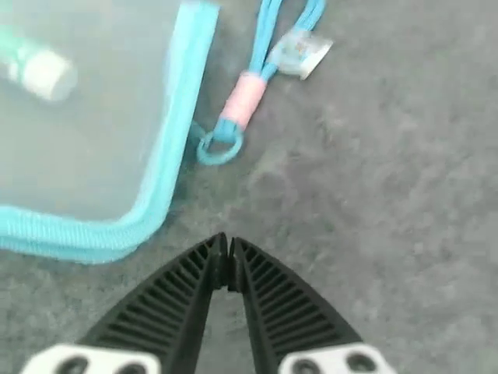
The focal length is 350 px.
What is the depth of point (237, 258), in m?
0.12
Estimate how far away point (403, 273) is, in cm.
19.1
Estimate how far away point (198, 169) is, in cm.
16.9
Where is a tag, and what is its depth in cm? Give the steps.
Pixel: (299, 51)
Edge pixels: (283, 37), (317, 65)
Span in pixels = sqrt((317 - 283)**2 + (65 - 37)**2) = 44 px
Actual span ~ 2.5 cm
Distance from the camera = focal length * actual span / span in pixels = 350 * 2.5 / 44 = 19.9 cm
